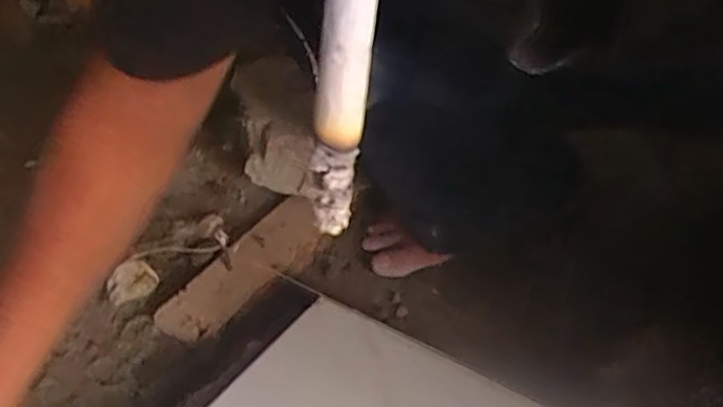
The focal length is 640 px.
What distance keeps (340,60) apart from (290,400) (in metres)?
0.384

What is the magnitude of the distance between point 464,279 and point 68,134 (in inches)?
13.66

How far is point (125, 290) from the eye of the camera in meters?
0.580

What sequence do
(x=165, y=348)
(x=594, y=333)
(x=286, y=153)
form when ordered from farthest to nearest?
(x=286, y=153) → (x=165, y=348) → (x=594, y=333)

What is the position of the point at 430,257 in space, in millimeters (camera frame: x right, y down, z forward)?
(66, 52, 606)

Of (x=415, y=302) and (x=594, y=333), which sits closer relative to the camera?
(x=594, y=333)

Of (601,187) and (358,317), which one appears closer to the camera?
(358,317)

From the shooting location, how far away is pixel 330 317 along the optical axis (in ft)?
1.616

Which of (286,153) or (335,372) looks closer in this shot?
(335,372)

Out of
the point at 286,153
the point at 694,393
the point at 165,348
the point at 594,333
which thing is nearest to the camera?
the point at 694,393

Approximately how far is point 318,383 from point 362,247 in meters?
0.199

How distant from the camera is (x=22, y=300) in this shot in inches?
14.69

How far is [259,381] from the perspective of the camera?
18.02 inches

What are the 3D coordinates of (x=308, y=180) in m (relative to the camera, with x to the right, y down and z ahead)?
(-0.054, -0.023, 0.651)

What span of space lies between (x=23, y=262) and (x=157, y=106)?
123 mm

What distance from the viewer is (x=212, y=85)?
0.430 m

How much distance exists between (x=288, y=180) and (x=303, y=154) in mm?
35

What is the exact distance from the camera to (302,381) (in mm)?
454

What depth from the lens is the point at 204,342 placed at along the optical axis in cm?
53.8

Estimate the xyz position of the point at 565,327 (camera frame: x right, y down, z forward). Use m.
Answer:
(0.167, 0.102, 0.519)

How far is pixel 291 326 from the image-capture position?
0.495 meters

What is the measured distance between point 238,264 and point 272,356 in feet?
0.499

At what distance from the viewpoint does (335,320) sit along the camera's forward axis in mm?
488
